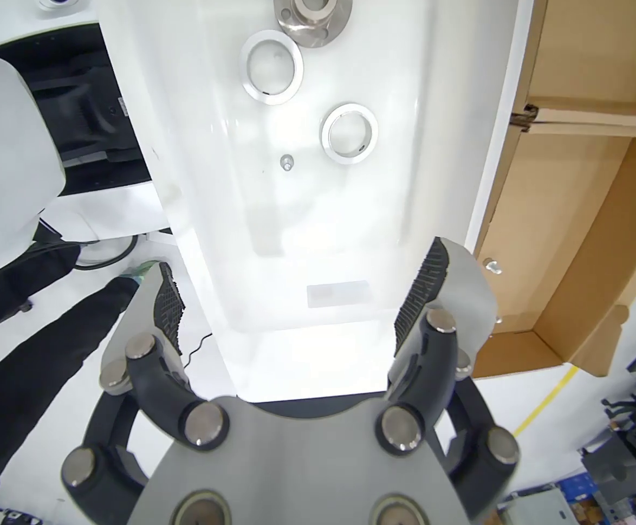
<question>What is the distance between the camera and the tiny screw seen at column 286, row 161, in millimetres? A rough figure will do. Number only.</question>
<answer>228</answer>
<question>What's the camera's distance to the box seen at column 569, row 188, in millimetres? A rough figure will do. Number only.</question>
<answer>280</answer>
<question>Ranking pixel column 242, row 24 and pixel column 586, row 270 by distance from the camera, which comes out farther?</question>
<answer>pixel column 586, row 270</answer>
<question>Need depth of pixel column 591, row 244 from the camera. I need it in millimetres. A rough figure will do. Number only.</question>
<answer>317</answer>
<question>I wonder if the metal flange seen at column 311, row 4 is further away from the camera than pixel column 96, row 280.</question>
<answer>No</answer>
